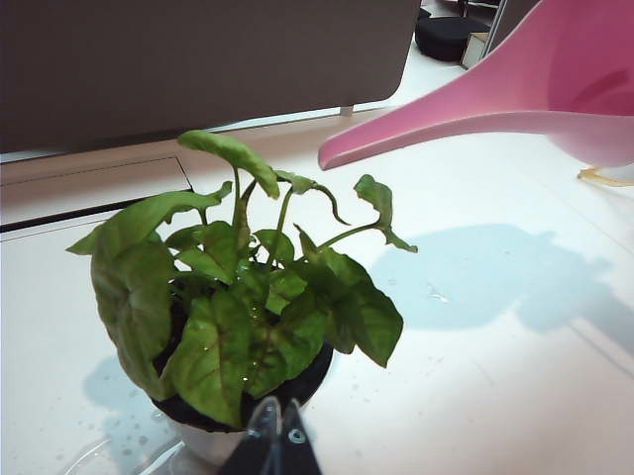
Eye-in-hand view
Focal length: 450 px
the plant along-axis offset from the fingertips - 11 cm.
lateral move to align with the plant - Left 3 cm.
